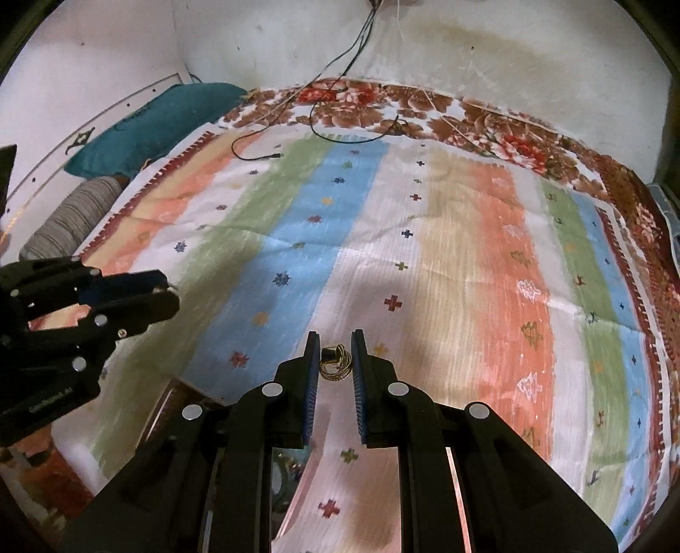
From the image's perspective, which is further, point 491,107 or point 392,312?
point 491,107

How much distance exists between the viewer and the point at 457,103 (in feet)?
1.979

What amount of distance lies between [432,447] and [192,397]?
212mm

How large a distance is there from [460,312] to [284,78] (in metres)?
1.006

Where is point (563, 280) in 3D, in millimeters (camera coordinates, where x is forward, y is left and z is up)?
(308, -362, -3)

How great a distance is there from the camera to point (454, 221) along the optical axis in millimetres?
374

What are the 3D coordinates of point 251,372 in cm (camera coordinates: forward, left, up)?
(25.4, 9.4, -10.0)

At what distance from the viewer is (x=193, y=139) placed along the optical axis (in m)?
0.652

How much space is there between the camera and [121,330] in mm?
89

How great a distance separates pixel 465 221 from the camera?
1.239 ft

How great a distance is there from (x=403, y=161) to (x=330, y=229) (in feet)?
0.845

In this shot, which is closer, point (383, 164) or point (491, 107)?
point (383, 164)

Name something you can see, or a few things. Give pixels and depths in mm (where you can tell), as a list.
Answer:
- teal pillow (148,128): 552 mm
- cloth (425,238): 354 mm
- striped bolster (68,220)

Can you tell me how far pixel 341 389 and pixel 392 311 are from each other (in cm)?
10.4

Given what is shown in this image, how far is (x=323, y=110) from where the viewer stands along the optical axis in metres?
0.680

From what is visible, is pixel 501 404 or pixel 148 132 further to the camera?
pixel 148 132

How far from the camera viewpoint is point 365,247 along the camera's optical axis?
1.145ft

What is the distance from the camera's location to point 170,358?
25.3cm
